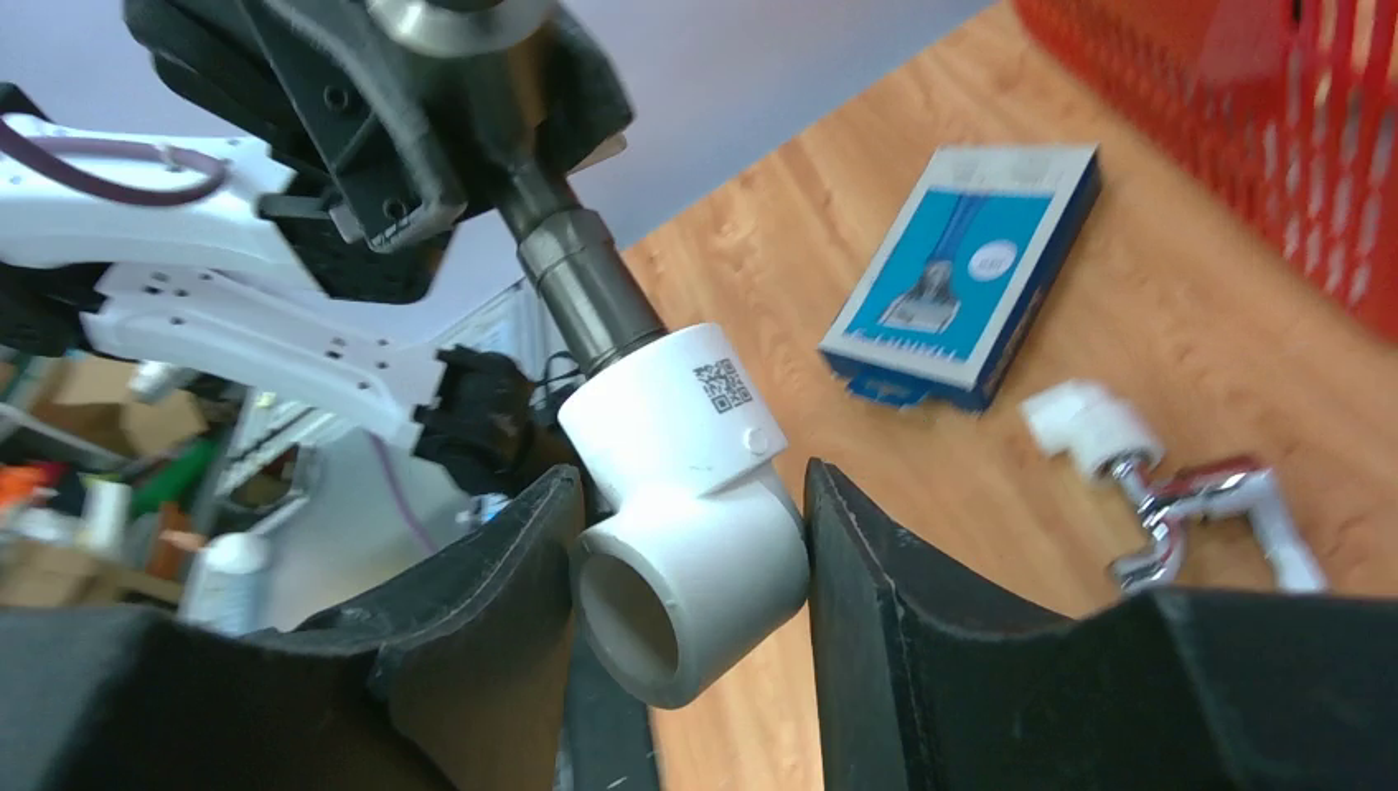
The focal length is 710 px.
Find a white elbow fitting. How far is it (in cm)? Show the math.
Pixel: (691, 567)
Edge pixels: (647, 345), (710, 683)
Size in pixels = sqrt((710 - 647)^2 + (683 - 345)^2) = 344 px
Physical size ≈ 6.0 cm
Distance = focal length * physical size / size in pixels = 710 * 6.0 / 344 = 12.4 cm
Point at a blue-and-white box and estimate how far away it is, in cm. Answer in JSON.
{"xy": [924, 336], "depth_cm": 44.5}
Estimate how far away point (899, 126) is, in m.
0.61
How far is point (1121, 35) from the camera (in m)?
0.40
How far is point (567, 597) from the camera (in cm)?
12.3
